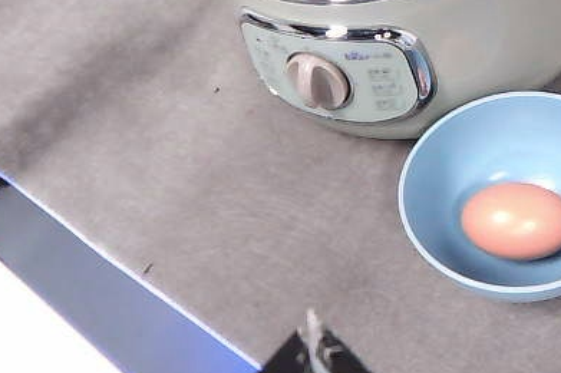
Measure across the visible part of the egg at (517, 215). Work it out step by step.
Real size ≈ 4.2 cm
Edge pixels: (517, 182), (517, 260)
Size in pixels = 260 − 182 = 78 px
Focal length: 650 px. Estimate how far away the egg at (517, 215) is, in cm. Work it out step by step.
Distance from the camera = focal length × real size ÷ size in pixels = 650 × 4.2 ÷ 78 = 35.0 cm
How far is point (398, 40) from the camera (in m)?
0.333
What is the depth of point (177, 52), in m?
0.554
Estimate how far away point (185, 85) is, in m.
0.530
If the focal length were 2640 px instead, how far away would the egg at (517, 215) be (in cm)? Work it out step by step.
Distance from the camera = focal length × real size ÷ size in pixels = 2640 × 4.2 ÷ 78 = 142.2 cm
